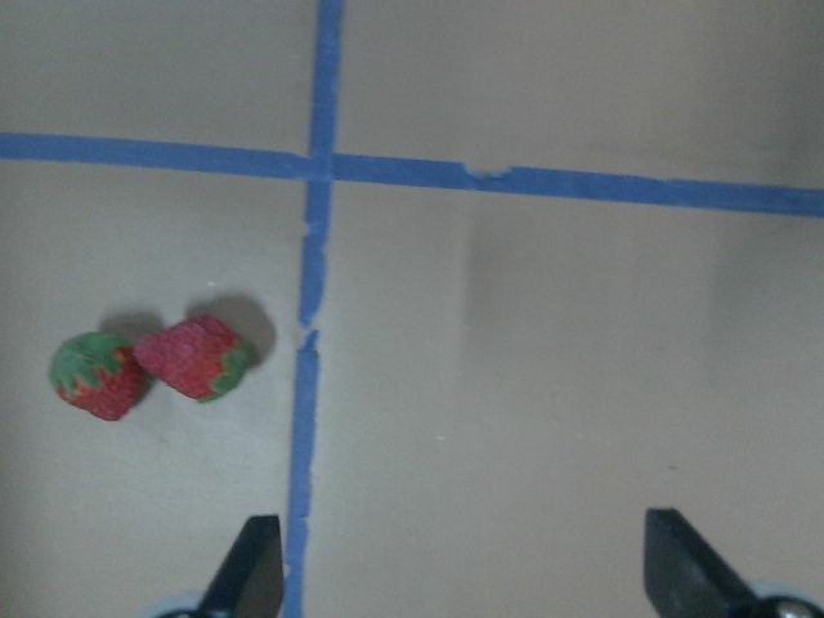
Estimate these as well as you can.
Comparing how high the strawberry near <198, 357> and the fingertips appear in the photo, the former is higher.
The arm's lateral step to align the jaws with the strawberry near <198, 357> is 9.0 centimetres to the left.
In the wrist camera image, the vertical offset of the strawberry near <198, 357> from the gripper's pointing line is 3.5 centimetres up.
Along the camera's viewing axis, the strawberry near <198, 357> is 21.4 centimetres out.
